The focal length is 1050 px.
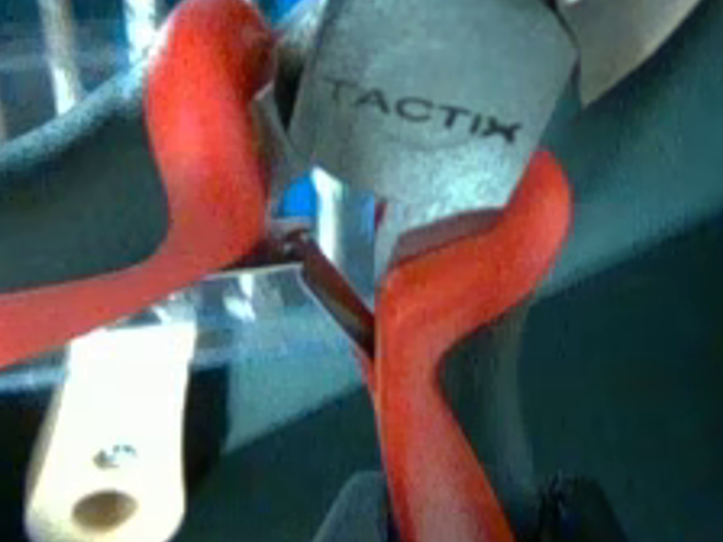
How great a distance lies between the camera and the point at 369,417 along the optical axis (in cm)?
18.9

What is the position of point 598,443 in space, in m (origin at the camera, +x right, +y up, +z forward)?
(0.038, -0.027, 0.165)

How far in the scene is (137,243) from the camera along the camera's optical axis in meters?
0.066

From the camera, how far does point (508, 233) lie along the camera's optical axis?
0.242 ft

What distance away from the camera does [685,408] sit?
16.2 centimetres

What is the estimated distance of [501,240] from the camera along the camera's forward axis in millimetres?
74

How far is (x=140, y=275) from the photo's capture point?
6.7 cm

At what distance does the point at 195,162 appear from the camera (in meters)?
0.064

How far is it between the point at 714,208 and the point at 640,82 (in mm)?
33

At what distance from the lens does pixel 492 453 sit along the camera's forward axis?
81 millimetres

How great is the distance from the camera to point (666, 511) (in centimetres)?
15.3

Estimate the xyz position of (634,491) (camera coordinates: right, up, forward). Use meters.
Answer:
(0.041, -0.033, 0.157)

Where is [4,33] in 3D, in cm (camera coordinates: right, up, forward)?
(-4.6, 3.1, 13.9)
